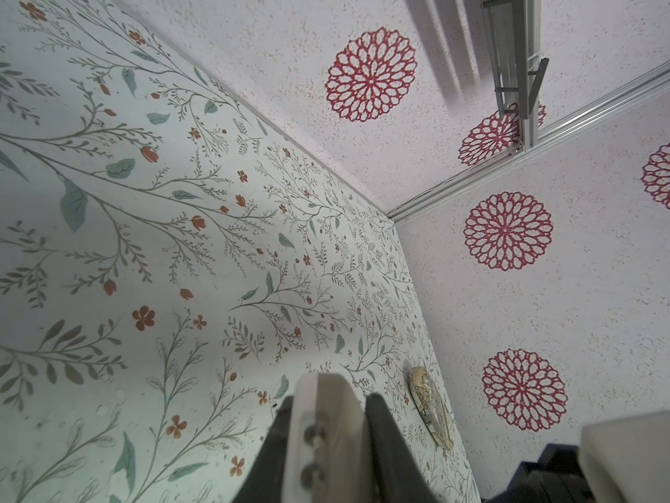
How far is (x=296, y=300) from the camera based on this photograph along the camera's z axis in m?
0.371

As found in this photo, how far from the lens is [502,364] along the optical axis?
717mm

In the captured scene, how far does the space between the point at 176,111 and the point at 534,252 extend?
817 millimetres

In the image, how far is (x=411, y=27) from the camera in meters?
0.452

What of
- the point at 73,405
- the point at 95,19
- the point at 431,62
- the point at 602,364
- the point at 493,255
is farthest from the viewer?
the point at 493,255

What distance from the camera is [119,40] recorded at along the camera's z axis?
0.294m

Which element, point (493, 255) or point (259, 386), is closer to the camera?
point (259, 386)

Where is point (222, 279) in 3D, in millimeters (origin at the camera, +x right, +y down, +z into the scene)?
(-116, 27, 290)

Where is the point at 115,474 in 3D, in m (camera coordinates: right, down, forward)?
(-0.134, 0.129, 0.174)

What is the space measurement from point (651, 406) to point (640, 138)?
1.784ft

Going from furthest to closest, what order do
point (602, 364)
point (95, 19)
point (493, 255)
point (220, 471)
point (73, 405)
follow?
point (493, 255) → point (602, 364) → point (95, 19) → point (220, 471) → point (73, 405)

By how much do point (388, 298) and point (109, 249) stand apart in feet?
1.697

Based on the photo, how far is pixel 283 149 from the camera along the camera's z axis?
1.606ft

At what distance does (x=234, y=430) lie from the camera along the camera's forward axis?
0.243 meters

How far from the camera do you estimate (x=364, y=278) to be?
0.569m

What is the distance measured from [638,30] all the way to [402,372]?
2.488 ft

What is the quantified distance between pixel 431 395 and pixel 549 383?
343mm

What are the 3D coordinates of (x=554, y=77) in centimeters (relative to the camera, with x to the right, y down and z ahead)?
(46.5, -34.4, 58.9)

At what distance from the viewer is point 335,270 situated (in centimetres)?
48.1

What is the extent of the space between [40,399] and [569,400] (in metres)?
0.872

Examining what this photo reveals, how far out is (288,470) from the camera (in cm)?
6.2

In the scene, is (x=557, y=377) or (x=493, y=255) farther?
(x=493, y=255)

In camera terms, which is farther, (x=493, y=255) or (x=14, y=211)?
(x=493, y=255)
